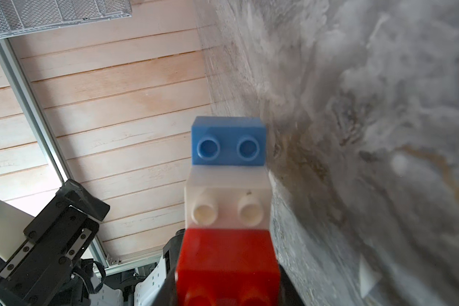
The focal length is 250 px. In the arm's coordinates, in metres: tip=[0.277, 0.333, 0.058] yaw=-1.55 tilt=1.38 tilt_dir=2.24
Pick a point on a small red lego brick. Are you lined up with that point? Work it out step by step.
Small red lego brick: pixel (226, 267)
Going straight down, the gripper lands at: (341, 248)
Offset right in the image: about -0.003 m
Offset up in the image: about 0.026 m, after correcting for the viewing angle (in raw pixels, the point is below the landing spot)
Image right, in the arm's axes = (cos(yaw), sin(yaw)) = (cos(-1.55), sin(-1.55)) = (0.021, -1.000)
Image up, in the arm's axes = (-sin(yaw), cos(yaw)) = (1.000, 0.021)
Move = offset right * image right + offset up * image up = -0.003 * (0.021, -1.000) + 0.026 * (1.000, 0.021) = (0.026, 0.004) m
Target = tip + move = (0.277, 0.333) + (0.026, 0.004) = (0.303, 0.337) m
Distance to move = sqrt(0.026^2 + 0.004^2) = 0.026 m
Lined up (within 0.02 m)? 0.026 >= 0.02, so no
